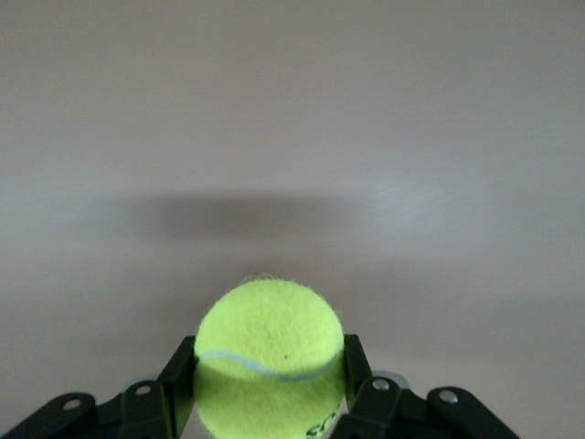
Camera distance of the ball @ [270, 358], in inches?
4.6
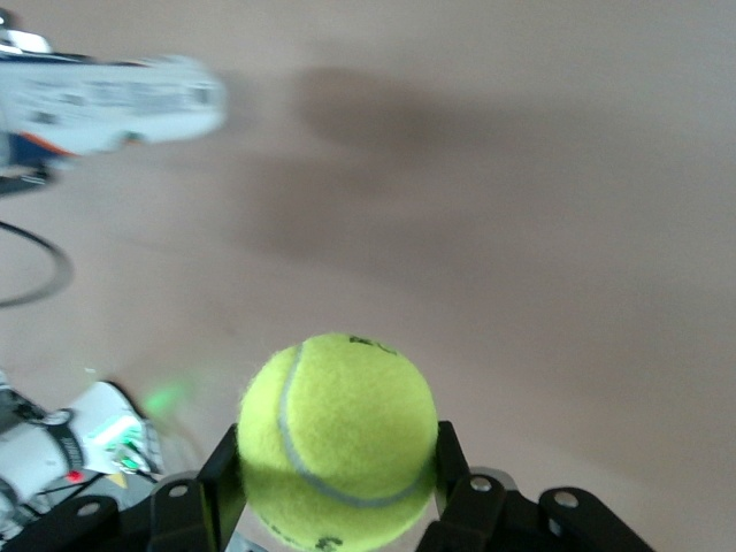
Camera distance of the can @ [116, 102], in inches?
12.2
